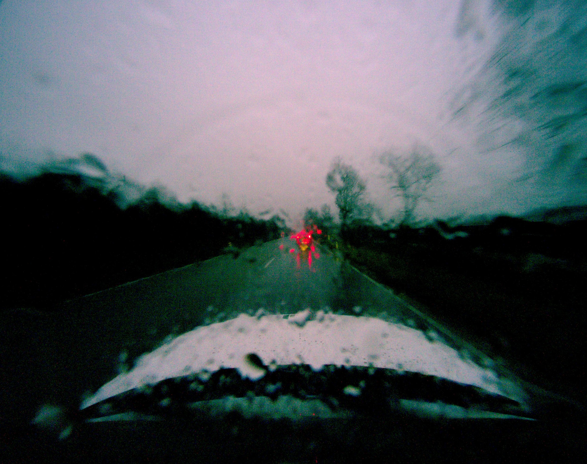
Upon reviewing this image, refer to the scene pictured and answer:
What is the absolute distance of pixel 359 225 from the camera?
27165 mm

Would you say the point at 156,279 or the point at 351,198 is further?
the point at 351,198

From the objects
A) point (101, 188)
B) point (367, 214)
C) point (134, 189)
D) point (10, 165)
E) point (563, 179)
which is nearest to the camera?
point (563, 179)

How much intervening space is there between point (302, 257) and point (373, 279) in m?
14.4

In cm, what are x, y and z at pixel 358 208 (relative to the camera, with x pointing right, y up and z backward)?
(769, 276, -2781)

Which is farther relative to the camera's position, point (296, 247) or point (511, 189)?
point (296, 247)

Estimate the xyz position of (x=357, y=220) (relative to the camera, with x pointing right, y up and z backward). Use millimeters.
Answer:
(7503, 1271, -27753)

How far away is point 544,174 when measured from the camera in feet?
16.1

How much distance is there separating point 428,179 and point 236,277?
14.2 meters

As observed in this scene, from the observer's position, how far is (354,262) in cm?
1111

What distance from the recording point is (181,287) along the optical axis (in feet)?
20.8

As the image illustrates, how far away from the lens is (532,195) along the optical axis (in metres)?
6.21

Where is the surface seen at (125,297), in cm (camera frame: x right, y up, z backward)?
(-433, -165, -553)

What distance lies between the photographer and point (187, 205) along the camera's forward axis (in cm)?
2158

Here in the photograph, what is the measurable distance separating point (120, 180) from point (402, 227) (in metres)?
19.6

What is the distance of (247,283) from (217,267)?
3692 mm

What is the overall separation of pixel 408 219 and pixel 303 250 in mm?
9668

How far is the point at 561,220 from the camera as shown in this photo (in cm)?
450

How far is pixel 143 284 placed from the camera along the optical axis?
671cm

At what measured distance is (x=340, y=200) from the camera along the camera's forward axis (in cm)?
2817

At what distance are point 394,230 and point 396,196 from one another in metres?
2.65

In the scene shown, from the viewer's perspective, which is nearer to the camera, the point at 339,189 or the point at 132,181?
the point at 132,181

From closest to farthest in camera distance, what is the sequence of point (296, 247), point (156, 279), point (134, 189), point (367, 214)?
1. point (156, 279)
2. point (134, 189)
3. point (296, 247)
4. point (367, 214)
